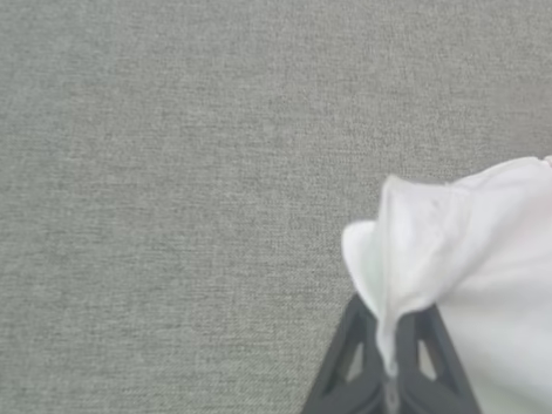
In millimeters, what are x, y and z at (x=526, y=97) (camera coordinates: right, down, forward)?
(111, -50, 245)

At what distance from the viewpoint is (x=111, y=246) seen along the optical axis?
0.21 m

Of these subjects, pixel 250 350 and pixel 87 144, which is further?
pixel 87 144

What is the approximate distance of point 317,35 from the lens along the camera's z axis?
10.94 inches

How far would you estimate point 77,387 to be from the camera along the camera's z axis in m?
0.19

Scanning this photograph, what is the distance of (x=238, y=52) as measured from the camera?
0.892 feet

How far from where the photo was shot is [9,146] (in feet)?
0.80

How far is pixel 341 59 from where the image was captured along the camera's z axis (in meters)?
0.27

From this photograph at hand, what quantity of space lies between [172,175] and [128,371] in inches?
2.98

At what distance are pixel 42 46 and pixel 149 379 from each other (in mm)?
166

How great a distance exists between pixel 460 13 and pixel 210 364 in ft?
0.69

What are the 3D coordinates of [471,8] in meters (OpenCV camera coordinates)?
(0.099, -0.102, 0.289)

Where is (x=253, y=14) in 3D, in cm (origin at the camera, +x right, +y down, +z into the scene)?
(-0.9, -9.1, 29.0)

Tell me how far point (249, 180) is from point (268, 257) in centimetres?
3.5

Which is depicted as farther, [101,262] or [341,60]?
[341,60]

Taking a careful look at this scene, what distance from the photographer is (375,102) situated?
0.814 ft

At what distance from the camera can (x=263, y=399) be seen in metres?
0.18

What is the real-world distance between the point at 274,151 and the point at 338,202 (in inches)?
1.36

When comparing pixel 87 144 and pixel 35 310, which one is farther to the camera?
pixel 87 144

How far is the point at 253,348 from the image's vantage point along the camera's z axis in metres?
0.19

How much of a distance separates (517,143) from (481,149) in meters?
0.02
